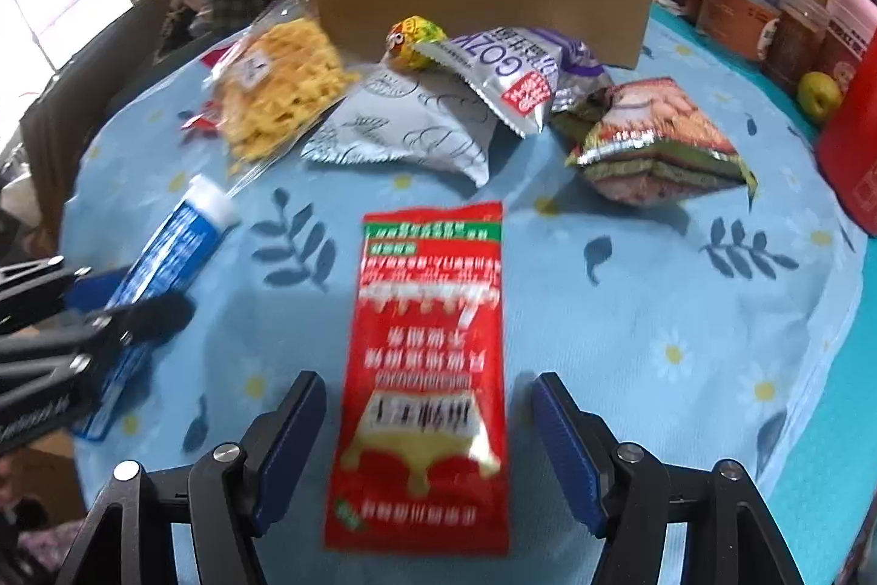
<question>Would you say the red snack packet seen at (418, 479) is wider than 10 centimetres?</question>
<answer>Nope.</answer>
